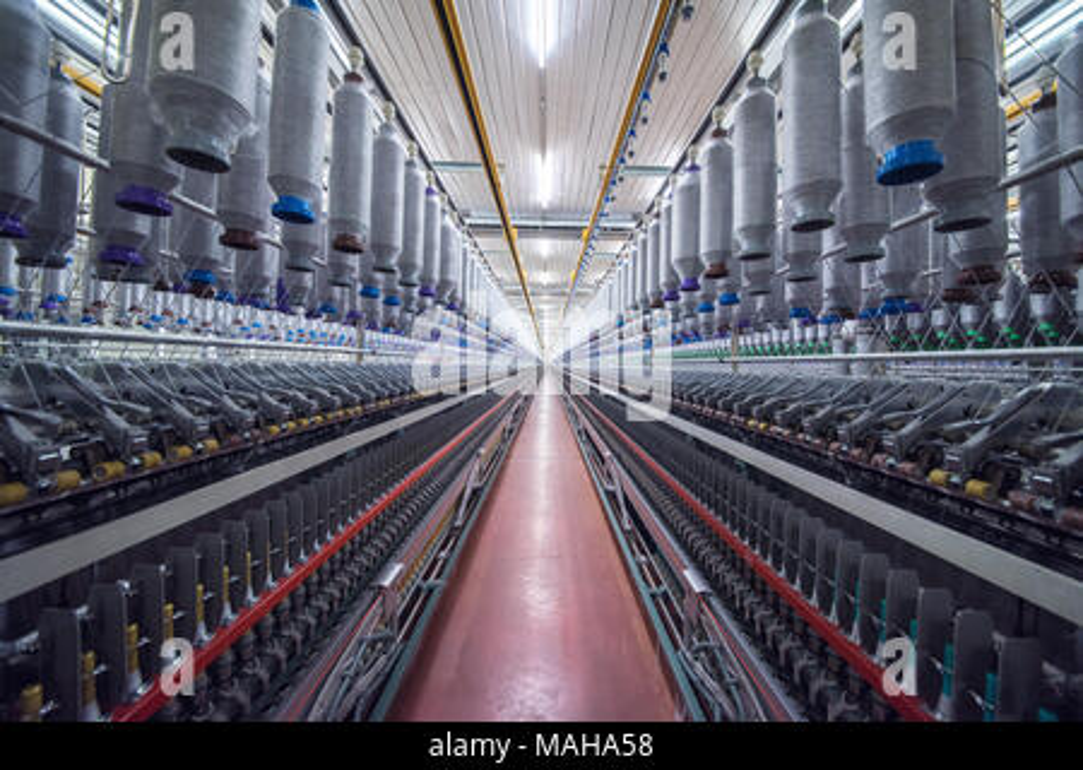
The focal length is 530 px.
Find the distance between the blue bobbin cap at (910, 164) and the camera. (Unit: centimetres) Answer: 59 centimeters
Where along the depth axis is the surface at (908, 25), counting from the camera (centimetres)? Answer: 58 centimeters
distance camera the surface at (910, 15)
(Unit: centimetres) Answer: 58 centimeters
Can you tell how far the surface at (92, 443) is from the camera (centimetres)? Answer: 66 centimeters
Checking: how far is the surface at (910, 15) from the surface at (92, 443) (centimetres)? Answer: 108 centimeters
Along the viewing direction, how far away is the surface at (128, 162) (centimetres)? Answer: 68 centimeters
I want to know how far the surface at (128, 162) is from the blue bobbin cap at (910, 164). (Unit: centimetres) Answer: 95 centimeters
